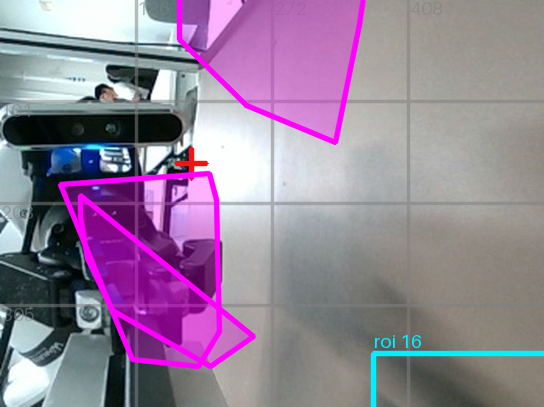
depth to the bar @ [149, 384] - 159 millimetres
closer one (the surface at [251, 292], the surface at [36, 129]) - the surface at [36, 129]
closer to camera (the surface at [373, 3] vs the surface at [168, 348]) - the surface at [168, 348]
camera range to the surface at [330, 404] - 435 millimetres
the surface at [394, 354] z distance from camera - 348 millimetres
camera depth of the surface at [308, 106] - 547 millimetres
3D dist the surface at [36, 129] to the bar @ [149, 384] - 198 millimetres
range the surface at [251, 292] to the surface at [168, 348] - 470 millimetres
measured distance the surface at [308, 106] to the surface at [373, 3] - 135 millimetres
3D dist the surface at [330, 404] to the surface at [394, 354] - 108 millimetres
